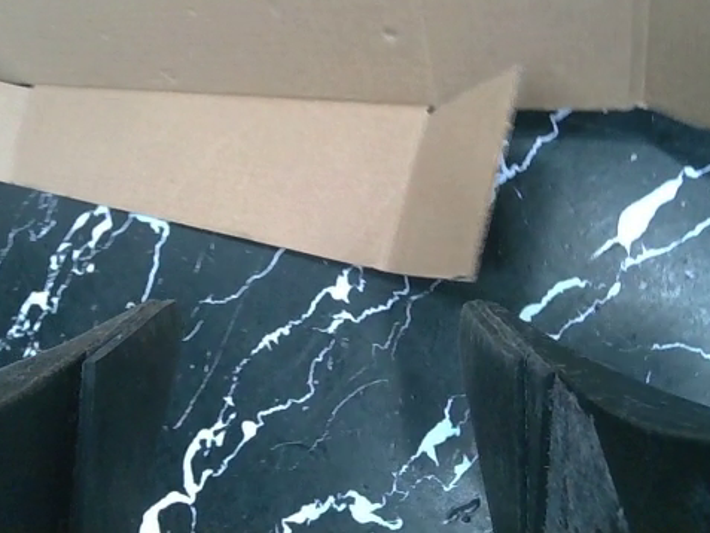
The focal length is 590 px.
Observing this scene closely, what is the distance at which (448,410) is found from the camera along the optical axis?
0.205 metres

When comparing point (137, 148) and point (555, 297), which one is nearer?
point (555, 297)

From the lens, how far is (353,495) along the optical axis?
216mm

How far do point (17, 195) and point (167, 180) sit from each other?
0.114m

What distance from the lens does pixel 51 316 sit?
0.300 meters

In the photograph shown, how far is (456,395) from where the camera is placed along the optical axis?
20.5 centimetres

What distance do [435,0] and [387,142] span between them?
0.057 metres

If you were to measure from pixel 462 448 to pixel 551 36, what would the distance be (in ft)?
0.451

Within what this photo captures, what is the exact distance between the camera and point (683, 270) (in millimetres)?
179

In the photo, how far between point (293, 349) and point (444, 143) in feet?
0.324

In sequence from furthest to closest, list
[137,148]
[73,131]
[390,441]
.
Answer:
1. [73,131]
2. [137,148]
3. [390,441]

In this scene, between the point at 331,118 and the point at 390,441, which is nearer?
the point at 390,441

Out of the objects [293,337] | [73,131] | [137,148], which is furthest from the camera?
[73,131]

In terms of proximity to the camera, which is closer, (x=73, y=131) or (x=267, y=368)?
(x=267, y=368)

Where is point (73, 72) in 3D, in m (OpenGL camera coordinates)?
(-0.151, 0.104, -0.306)

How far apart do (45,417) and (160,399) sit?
0.055m

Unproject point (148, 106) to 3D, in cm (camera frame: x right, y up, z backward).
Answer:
(-10.3, 8.0, -28.8)

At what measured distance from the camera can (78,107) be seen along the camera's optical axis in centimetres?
31.1

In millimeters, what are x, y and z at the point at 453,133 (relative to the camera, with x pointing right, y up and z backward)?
(35, 47, -205)

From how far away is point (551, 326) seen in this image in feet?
0.636

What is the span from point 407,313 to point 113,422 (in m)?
0.127

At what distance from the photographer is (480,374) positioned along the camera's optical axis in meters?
0.134

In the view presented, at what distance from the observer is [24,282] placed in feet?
1.026
